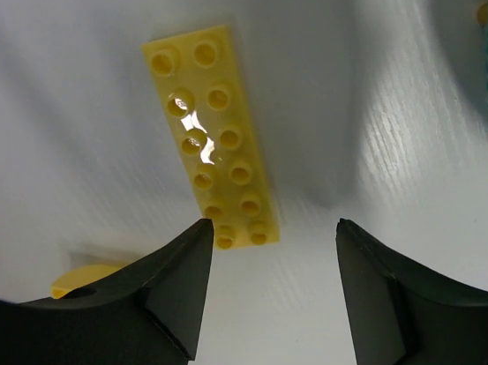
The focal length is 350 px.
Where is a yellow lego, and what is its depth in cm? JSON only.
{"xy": [194, 70], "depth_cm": 12.5}
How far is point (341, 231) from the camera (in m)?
0.138
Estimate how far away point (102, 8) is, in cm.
12.4
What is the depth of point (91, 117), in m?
0.145
